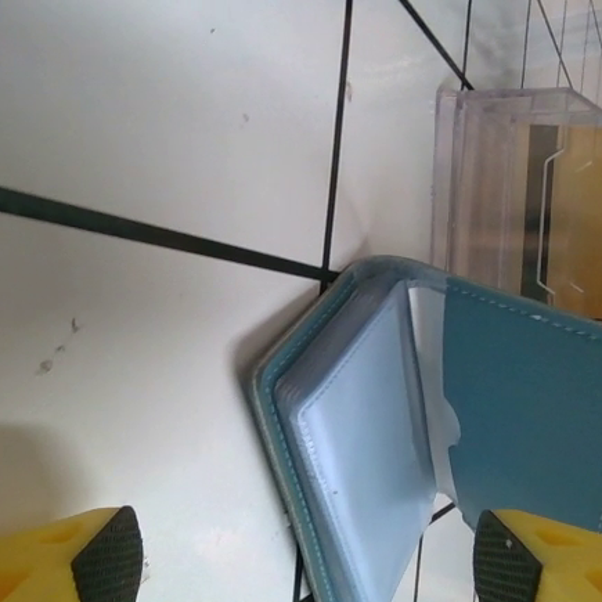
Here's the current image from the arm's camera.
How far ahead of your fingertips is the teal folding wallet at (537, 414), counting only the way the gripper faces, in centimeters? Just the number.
5.9
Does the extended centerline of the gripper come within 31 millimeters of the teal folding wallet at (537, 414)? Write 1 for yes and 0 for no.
0
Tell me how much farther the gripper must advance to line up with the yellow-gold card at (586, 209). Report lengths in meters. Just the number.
0.172
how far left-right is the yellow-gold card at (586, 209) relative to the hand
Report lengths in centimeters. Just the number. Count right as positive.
12.4
